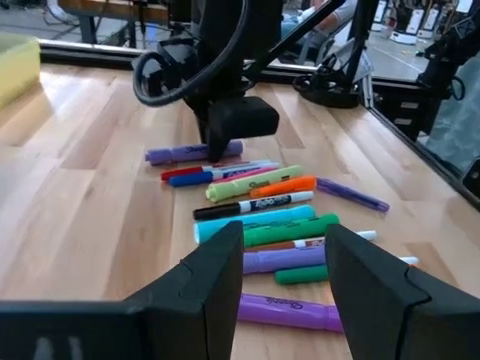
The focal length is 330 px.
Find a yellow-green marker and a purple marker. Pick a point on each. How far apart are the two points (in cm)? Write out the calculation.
Yellow-green marker: at (220, 191), depth ≈ 34.4 cm
Purple marker: at (262, 309), depth ≈ 23.0 cm
Offset in the image plane ≈ 9.2 cm
Depth offset = 34.4 - 23.0 = 11.4 cm
Straight-line distance = √(offset in the image plane² + depth offset²) = √(9.2² + 11.4²) = 14.6 cm
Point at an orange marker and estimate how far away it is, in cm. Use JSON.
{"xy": [300, 184], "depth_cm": 38.2}
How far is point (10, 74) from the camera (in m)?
0.47
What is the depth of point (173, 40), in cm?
32.6
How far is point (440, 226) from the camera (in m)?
0.36
